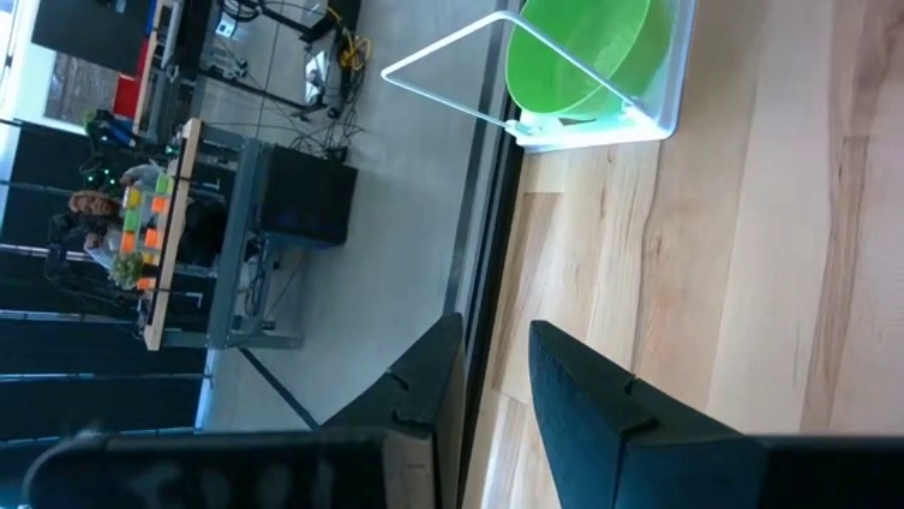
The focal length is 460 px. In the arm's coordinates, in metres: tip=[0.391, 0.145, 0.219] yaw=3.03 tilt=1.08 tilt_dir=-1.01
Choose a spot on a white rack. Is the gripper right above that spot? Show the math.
White rack: pixel (644, 122)
Spot straight below the gripper: (786, 401)
Offset right in the image ~ -0.028 m
Offset up in the image ~ 0.182 m
Image right, in the arm's axes = (cos(yaw), sin(yaw)) = (cos(3.03), sin(3.03)) = (-0.994, 0.111)
Image up, in the arm's axes = (-sin(yaw), cos(yaw)) = (-0.111, -0.994)
Move = offset right * image right + offset up * image up = -0.028 * (-0.994, 0.111) + 0.182 * (-0.111, -0.994) = (0.008, -0.184) m
Goal = tip + move = (0.391, 0.145) + (0.008, -0.184) = (0.399, -0.039) m
Length of the move = sqrt(0.008**2 + (-0.184)**2) = 0.184 m
Lined up (within 0.02 m)? 0.184 >= 0.02, so no
